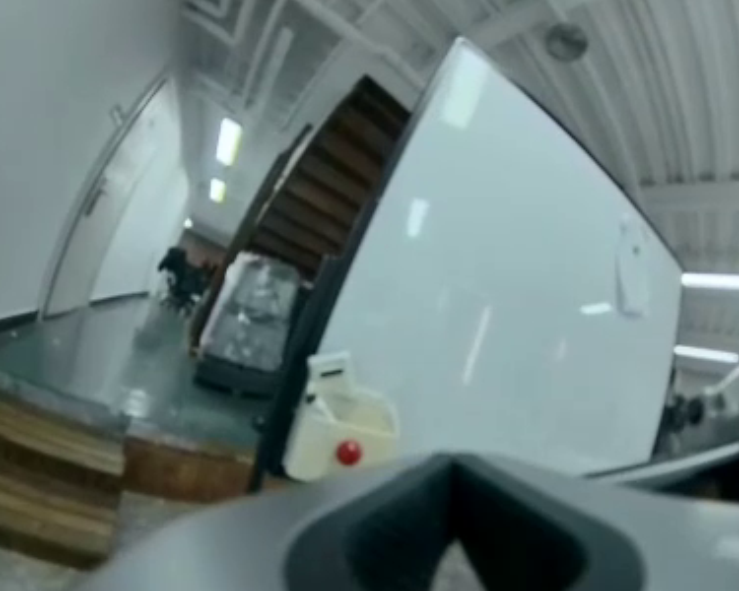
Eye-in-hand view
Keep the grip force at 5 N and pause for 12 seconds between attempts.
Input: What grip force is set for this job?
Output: The grip force is set to 5 N.
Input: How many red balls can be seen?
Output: There is one red ball.
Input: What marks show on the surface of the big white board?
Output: It has bright streaks of reflected light on it.
Input: Need depth of the spot at (568, 359) from the camera. Answer in cm.
Output: 57
Input: Which one is less deep in the scene, the cream tray at pixel (332, 430) or the large whiteboard at pixel (487, 294)?
Output: cream tray
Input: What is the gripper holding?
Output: Nothing that can be seen.
